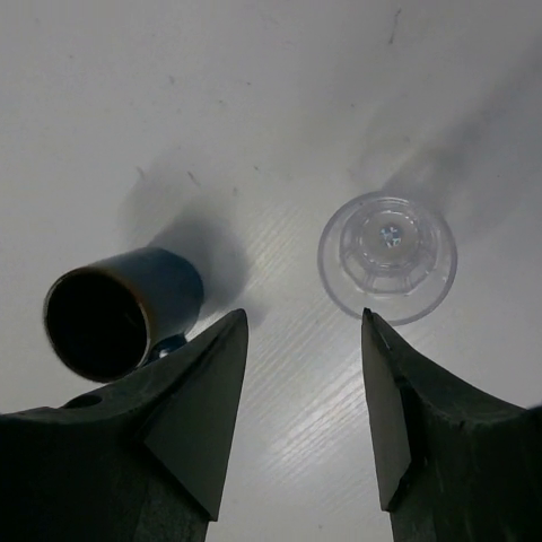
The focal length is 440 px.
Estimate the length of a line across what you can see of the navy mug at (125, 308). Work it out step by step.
Real size ~ 9.2 cm
Edges: (52, 346), (197, 273)
Size in pixels = sqrt((197 - 52)**2 + (346 - 273)**2) = 162 px
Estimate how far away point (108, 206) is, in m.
0.299
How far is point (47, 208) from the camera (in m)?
0.307
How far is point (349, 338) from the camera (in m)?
0.290
